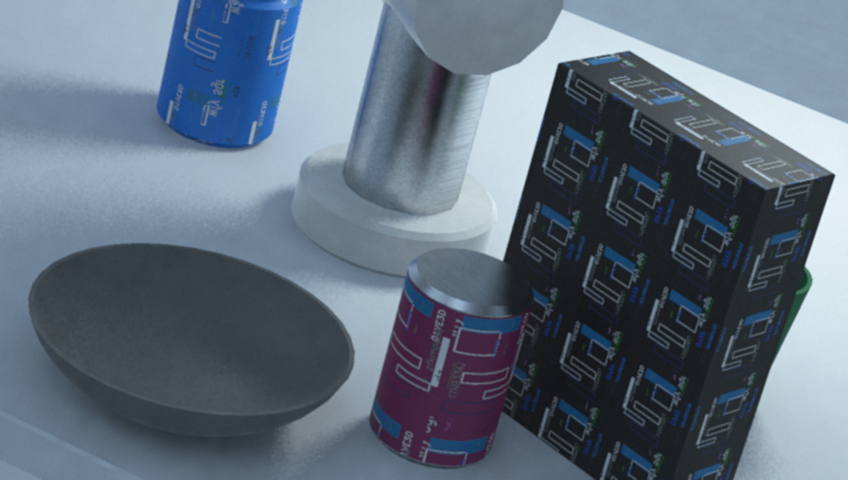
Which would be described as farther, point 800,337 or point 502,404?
point 800,337

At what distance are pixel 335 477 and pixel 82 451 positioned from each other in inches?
5.68

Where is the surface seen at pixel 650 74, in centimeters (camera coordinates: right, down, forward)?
(13.2, -9.6, 158.2)

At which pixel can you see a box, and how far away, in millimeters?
(654, 271), 1539 millimeters

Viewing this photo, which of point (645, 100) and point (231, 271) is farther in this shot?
point (231, 271)

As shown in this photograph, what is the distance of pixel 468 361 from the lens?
1.533m

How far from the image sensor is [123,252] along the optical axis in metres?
1.627

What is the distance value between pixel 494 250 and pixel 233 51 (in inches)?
8.76

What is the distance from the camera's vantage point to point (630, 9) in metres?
4.326

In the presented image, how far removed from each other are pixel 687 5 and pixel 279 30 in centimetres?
262.1

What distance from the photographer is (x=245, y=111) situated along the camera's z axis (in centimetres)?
186.6

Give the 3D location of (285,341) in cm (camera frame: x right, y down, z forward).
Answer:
(-8.3, 6.1, 162.1)

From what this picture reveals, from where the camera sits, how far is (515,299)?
5.044 feet

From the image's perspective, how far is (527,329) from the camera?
161.9 centimetres

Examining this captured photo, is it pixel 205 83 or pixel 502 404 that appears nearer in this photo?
pixel 502 404

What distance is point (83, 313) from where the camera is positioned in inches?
62.92

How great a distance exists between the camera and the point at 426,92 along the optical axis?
1.737 meters

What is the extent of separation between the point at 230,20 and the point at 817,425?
0.476m
